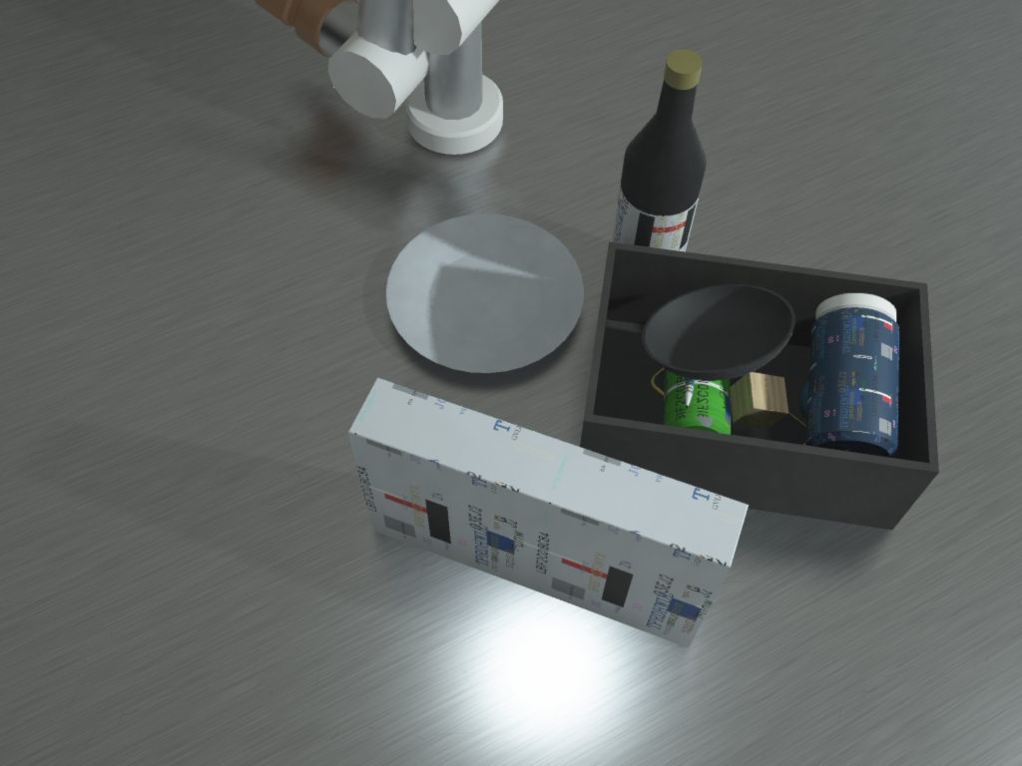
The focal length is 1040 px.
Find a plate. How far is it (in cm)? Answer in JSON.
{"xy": [484, 293], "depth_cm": 110.3}
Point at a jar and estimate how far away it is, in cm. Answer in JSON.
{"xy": [854, 376], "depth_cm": 90.3}
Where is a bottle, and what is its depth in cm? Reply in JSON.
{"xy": [664, 166], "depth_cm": 92.9}
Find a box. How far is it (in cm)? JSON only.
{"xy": [544, 512], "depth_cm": 78.8}
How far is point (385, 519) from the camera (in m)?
0.927
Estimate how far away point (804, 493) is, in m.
0.936
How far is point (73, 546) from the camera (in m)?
0.953
